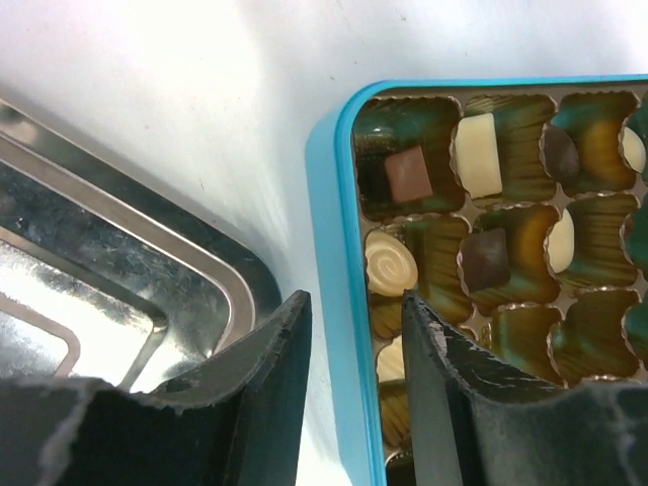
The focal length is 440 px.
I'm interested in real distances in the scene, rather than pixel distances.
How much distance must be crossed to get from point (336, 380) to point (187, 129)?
124mm

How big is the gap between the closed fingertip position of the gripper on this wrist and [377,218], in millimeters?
34

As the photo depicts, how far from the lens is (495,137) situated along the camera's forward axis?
0.184m

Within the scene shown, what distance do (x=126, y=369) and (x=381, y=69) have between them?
16.9 centimetres

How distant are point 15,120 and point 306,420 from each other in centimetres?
16.6

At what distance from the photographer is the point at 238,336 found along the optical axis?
0.191 metres

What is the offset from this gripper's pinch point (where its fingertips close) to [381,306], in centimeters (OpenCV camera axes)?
(1.3, 0.7, 3.0)

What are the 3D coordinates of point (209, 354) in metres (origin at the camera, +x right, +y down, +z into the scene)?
(-0.049, 0.048, 0.191)

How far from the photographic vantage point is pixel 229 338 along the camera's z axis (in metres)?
0.191

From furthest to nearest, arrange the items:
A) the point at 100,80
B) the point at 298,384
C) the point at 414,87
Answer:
the point at 100,80, the point at 414,87, the point at 298,384

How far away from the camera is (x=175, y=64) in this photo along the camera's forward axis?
7.03 inches

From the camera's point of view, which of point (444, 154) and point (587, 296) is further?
point (587, 296)

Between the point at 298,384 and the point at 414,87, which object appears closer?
the point at 298,384

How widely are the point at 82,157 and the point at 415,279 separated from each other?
0.452 ft

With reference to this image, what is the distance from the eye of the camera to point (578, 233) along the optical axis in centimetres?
20.4

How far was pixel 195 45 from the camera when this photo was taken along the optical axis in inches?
7.06

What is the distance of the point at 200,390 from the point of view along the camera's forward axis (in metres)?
0.071

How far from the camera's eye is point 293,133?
192mm

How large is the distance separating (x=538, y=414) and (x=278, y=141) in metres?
0.168

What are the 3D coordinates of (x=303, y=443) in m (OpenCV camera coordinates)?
(-0.009, 0.095, 0.206)

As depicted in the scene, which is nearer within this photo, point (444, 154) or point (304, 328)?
point (304, 328)

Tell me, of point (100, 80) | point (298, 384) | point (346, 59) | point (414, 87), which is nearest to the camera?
point (298, 384)

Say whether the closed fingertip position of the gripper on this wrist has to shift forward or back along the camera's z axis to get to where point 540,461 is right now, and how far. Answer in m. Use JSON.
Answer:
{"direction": "back", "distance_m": 0.110}

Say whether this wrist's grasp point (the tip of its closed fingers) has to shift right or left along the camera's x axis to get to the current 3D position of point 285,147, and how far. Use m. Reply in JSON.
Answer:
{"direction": "left", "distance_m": 0.027}

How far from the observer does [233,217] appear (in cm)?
18.9

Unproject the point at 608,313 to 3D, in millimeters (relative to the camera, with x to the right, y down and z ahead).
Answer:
(135, 33, 195)

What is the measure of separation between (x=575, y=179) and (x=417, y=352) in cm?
14.1
